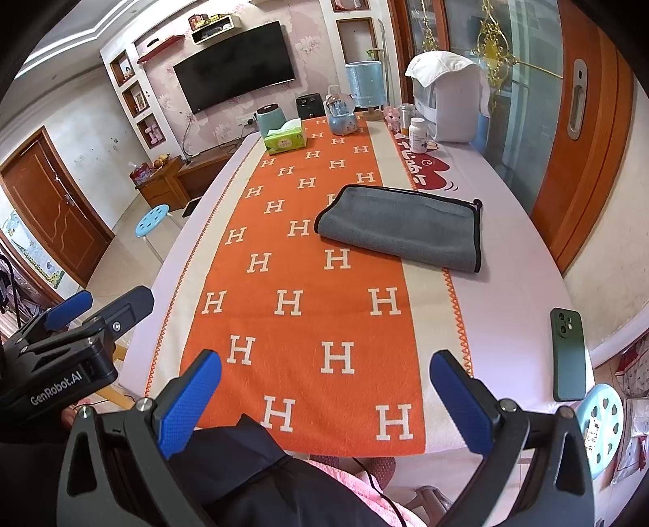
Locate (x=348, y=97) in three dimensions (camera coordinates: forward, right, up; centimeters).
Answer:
(68.1, 7.9, 62.0)

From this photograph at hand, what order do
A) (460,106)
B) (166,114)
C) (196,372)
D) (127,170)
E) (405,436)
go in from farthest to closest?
1. (127,170)
2. (166,114)
3. (460,106)
4. (405,436)
5. (196,372)

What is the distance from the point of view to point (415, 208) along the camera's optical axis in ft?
1.51

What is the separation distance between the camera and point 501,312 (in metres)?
0.31

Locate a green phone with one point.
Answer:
(568, 354)

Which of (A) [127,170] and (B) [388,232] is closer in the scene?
(B) [388,232]

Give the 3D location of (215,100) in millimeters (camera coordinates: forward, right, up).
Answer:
(1782, -1069, 1742)

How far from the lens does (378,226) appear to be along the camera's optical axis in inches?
17.47

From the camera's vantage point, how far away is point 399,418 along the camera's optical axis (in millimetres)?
261

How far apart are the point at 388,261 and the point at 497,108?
0.63 metres

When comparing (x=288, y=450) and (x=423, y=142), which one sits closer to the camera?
(x=288, y=450)

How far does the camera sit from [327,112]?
0.77 metres

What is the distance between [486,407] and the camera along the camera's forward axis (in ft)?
0.21

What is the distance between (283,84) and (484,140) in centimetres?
199.9

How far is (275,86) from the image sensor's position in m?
1.76

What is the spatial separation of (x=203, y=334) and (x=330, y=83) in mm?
2315

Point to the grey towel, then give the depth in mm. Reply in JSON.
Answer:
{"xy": [400, 227], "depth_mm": 437}

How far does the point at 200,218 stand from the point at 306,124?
2.091ft

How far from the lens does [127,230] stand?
254.9 cm
